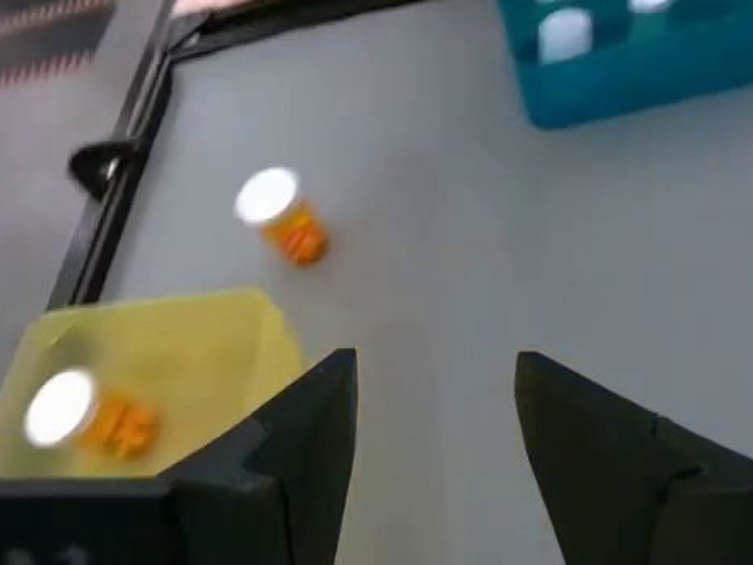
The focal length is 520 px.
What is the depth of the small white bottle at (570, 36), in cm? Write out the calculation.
Real size ≈ 3.6 cm
Opposite edges: (538, 36), (591, 36)
Size in pixels = 591 − 538 = 53 px
Distance from the camera = focal length × real size ÷ size in pixels = 520 × 3.6 ÷ 53 = 35.3 cm
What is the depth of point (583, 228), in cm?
35.5
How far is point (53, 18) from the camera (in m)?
2.910
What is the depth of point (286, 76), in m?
0.532
